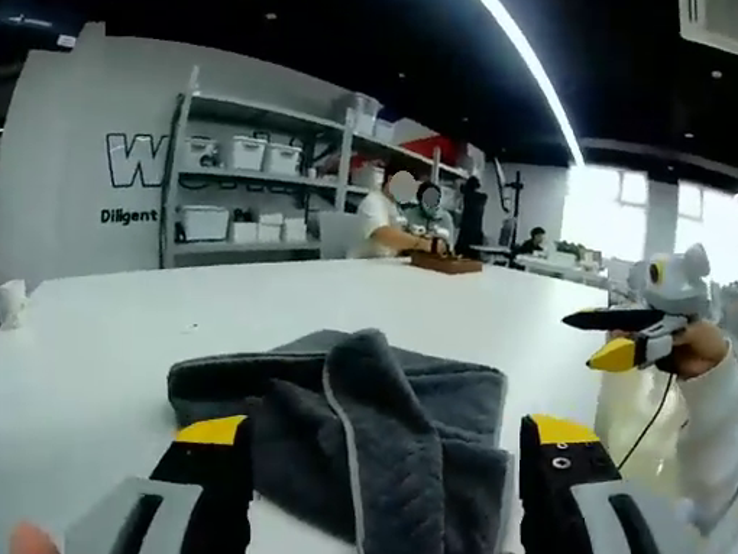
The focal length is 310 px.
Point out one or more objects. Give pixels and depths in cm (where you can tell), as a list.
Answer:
- dark grey towel [391,417]: 25.8 cm
- white cup [10,298]
- white table [100,358]

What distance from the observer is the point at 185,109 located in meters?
1.588

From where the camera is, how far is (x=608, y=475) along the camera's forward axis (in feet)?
0.190

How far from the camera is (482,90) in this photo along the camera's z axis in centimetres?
318.2

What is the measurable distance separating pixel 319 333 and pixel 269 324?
4.15 inches

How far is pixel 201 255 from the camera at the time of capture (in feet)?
8.143

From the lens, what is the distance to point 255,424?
253mm

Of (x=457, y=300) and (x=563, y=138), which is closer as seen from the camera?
(x=457, y=300)

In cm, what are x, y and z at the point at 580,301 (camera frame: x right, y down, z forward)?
(88.5, 9.8, 105.7)

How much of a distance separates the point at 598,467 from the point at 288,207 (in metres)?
3.306

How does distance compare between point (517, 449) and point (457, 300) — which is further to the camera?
point (457, 300)

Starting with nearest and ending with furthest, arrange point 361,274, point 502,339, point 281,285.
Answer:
point 502,339, point 281,285, point 361,274

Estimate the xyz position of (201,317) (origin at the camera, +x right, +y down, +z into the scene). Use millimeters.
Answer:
(-332, 78, 540)

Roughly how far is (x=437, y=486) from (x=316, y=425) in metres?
0.118

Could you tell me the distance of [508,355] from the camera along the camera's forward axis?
1.651 feet

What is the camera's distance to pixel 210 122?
2.255 meters

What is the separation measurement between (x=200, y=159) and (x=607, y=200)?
21.649 feet

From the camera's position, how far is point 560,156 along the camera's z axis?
5059 mm
